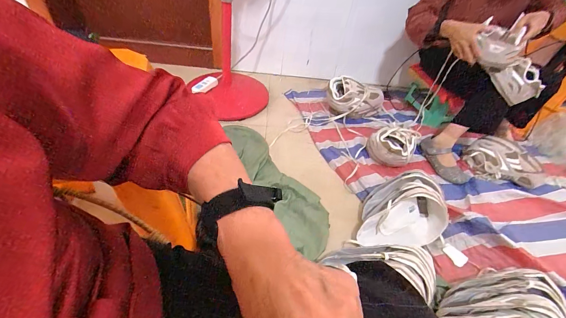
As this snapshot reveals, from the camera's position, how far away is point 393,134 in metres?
1.05

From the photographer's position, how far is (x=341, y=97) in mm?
1267

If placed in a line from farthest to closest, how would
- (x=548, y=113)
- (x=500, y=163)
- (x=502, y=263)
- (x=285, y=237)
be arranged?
(x=548, y=113) > (x=500, y=163) > (x=502, y=263) > (x=285, y=237)

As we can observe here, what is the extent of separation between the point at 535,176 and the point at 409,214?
601mm

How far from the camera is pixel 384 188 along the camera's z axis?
34.43 inches

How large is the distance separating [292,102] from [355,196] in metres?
0.68

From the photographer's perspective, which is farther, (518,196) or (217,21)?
(217,21)

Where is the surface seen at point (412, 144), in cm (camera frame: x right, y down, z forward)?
(48.8, -5.6, 101.9)

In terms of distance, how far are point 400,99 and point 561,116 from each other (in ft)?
2.25

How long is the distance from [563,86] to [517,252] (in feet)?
2.94

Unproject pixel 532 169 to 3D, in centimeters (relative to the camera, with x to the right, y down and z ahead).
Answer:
(93.3, 3.8, 101.2)

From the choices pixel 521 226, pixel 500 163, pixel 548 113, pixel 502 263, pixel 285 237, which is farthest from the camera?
pixel 548 113

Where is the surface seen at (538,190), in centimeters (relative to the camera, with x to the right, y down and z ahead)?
(100.0, 12.4, 106.0)

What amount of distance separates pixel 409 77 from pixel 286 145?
0.74 metres

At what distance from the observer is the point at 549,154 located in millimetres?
1267

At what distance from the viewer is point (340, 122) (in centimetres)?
133.2

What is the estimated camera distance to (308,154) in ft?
3.79

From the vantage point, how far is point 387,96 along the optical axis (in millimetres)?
1597

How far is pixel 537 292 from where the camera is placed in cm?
61.9

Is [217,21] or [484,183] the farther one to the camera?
[217,21]

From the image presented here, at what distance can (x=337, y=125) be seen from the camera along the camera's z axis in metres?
1.28

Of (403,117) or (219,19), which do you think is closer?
(219,19)

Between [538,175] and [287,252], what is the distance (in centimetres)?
126.9
